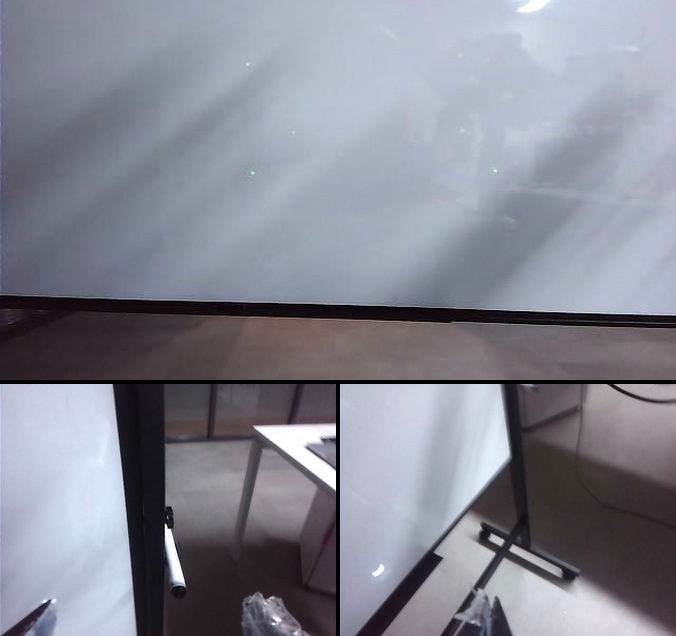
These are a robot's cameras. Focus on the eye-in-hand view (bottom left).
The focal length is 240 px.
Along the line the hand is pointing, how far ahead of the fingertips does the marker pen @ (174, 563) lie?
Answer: ~13.2 cm
